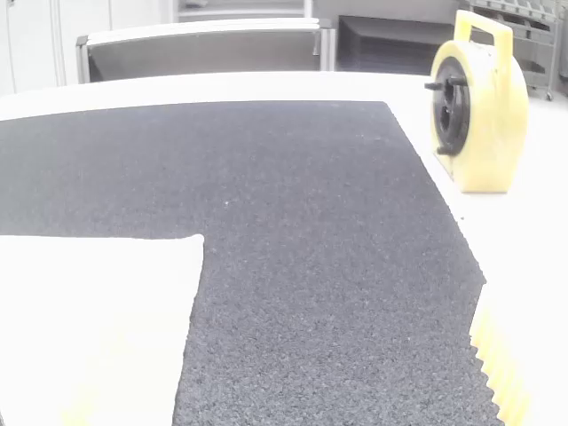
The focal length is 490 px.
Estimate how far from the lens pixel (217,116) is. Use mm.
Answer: The camera is 776 mm from pixel (217,116).
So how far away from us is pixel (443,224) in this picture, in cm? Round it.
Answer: Roughly 51 cm from the viewpoint.
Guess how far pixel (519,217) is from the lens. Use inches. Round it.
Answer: Pixel (519,217) sits about 22 in away.
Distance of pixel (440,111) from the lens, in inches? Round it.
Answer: Roughly 26 in from the viewpoint.
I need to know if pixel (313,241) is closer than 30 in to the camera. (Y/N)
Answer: Y
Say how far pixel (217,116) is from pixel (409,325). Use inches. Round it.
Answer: They're about 20 in apart.
